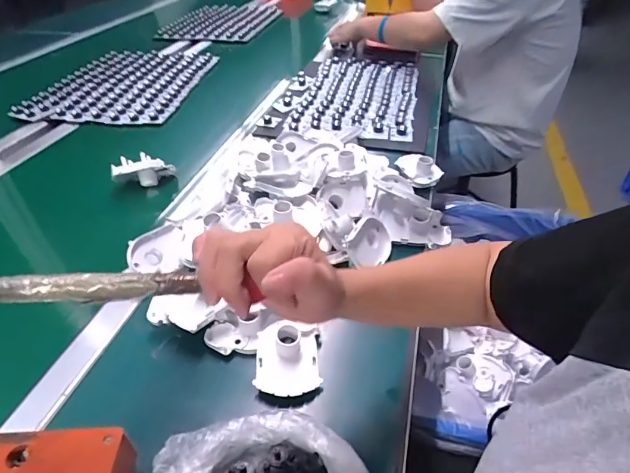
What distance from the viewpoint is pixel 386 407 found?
0.421m

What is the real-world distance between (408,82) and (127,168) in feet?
2.206

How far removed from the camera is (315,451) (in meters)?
0.370

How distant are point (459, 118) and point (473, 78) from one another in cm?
13.1

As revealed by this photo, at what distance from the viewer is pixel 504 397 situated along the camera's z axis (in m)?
0.654

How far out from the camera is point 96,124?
89.7 cm

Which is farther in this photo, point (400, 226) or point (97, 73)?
point (97, 73)

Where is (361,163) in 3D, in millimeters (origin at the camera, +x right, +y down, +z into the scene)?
(76, -120, 671)

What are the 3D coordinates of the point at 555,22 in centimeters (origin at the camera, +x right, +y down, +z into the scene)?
(52.8, -47.0, 89.7)

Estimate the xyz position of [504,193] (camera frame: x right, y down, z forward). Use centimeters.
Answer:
(58.9, -13.5, 127.1)

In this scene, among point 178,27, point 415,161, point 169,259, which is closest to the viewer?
point 169,259

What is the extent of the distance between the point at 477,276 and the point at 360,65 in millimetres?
822

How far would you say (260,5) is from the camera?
156.1 cm

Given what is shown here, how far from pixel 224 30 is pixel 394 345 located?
1268mm

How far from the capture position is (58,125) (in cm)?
89.2

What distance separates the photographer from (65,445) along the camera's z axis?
0.322 metres

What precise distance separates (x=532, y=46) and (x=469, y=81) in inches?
5.82

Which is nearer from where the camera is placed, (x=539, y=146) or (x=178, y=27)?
(x=539, y=146)

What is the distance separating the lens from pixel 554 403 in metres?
0.263

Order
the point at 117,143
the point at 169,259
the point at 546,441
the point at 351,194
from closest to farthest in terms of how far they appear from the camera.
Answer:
1. the point at 546,441
2. the point at 169,259
3. the point at 351,194
4. the point at 117,143

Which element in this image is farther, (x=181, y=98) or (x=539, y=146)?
(x=539, y=146)

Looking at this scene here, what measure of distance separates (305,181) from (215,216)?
0.154 metres

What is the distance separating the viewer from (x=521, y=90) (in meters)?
1.030
